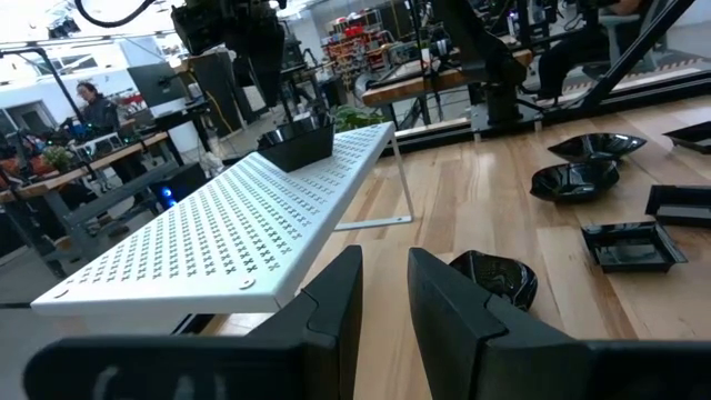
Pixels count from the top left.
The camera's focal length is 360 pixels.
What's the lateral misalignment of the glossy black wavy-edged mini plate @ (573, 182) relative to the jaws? 243 mm to the right or so.
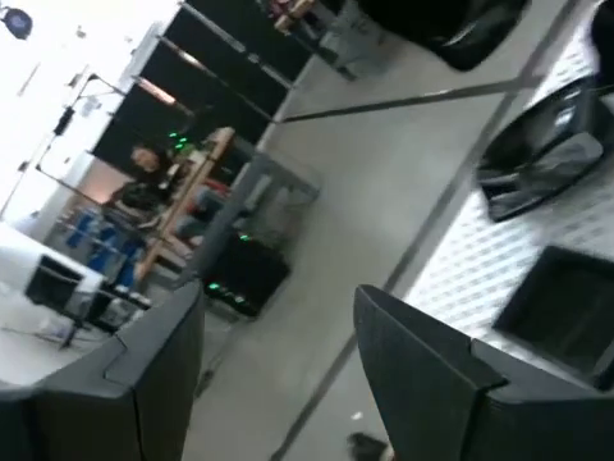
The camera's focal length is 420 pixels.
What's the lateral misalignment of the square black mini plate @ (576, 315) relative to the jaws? 156 mm to the right or so.
